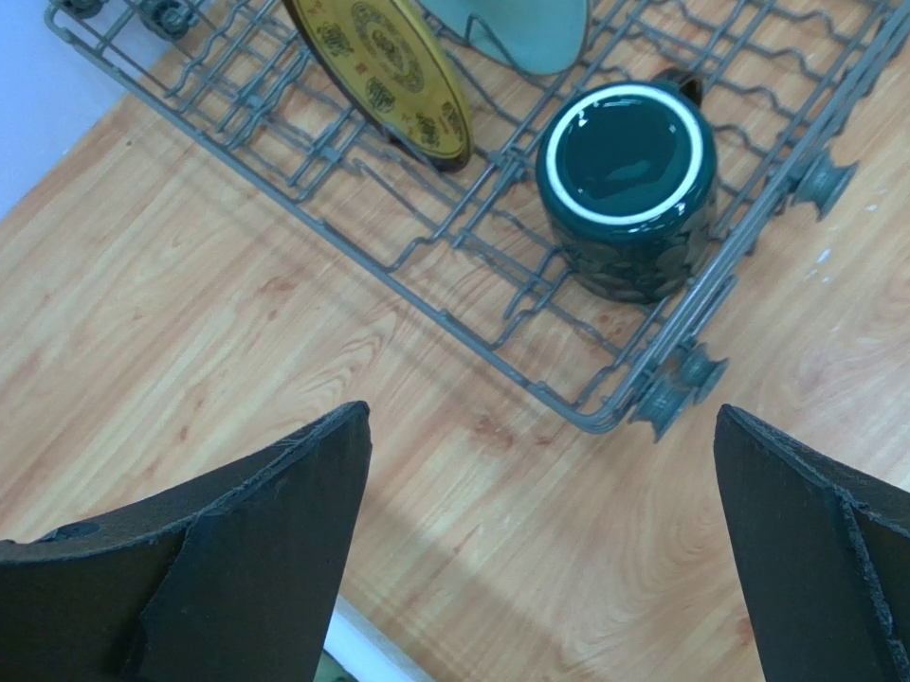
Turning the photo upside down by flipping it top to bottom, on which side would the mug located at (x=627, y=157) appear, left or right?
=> right
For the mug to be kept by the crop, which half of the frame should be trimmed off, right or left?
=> left
